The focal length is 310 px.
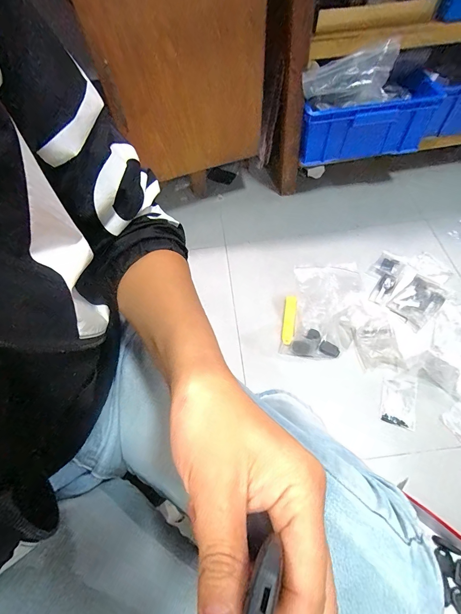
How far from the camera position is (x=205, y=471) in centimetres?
12.4

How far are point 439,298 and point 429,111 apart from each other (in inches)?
18.36

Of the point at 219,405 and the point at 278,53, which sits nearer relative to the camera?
the point at 219,405

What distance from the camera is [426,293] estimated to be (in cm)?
75.9

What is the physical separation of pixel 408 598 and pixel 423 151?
1.057 meters

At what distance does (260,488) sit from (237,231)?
2.782 feet

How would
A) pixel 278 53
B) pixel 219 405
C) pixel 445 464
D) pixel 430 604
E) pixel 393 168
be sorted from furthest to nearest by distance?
pixel 393 168, pixel 278 53, pixel 445 464, pixel 430 604, pixel 219 405

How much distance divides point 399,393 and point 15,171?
727mm

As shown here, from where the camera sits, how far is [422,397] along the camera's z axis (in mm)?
643

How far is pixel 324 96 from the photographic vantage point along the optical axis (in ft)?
2.320

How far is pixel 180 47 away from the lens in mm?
612

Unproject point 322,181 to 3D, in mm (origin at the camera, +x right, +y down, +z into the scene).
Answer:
(297, -408, 994)

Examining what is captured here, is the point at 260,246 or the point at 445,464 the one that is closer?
the point at 445,464

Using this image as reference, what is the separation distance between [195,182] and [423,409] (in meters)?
0.822

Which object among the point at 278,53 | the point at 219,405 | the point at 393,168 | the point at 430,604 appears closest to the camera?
the point at 219,405

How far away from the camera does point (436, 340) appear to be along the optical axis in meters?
0.687

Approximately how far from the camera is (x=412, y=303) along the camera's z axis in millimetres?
751

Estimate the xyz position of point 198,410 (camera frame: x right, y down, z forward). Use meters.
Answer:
(-0.014, 0.047, 0.141)

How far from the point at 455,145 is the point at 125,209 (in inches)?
44.15

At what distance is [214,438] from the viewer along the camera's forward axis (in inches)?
5.18

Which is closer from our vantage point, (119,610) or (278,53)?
(119,610)

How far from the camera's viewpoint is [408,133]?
805 mm

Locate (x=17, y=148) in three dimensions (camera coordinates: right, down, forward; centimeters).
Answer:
(-9.5, -7.0, 13.6)
